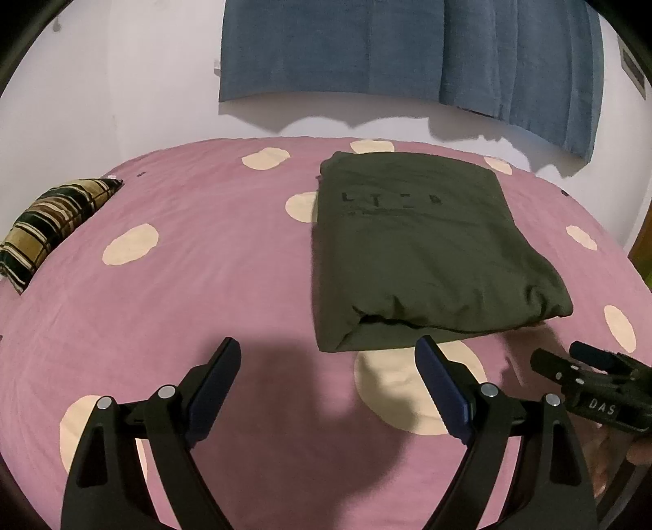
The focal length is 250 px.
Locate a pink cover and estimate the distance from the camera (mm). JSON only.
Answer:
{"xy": [204, 294], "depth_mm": 214}

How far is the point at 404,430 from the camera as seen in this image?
0.13 m

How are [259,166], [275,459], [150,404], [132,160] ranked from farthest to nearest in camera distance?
1. [132,160]
2. [259,166]
3. [275,459]
4. [150,404]

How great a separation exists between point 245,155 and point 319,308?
1.356 feet

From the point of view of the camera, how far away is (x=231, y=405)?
14.2 centimetres

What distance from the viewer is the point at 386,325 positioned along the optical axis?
19.3 centimetres

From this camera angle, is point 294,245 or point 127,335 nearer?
point 127,335

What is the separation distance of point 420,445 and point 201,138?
965 mm

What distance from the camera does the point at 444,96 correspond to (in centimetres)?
53.1

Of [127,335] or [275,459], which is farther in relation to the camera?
[127,335]

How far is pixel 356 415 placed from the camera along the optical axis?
142 millimetres

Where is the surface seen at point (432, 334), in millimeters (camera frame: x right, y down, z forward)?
(86, 50, 188)

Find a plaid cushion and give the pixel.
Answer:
(53, 224)

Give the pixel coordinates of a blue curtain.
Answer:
(408, 57)

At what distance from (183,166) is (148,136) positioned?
0.51 m

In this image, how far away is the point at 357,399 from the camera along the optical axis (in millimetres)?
150

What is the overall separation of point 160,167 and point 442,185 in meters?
0.60

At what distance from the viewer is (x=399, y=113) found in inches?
25.71

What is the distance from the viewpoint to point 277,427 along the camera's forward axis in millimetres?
134

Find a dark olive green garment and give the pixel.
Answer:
(424,253)

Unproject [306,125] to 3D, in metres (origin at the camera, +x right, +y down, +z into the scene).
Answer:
(-0.067, -0.468, 0.696)
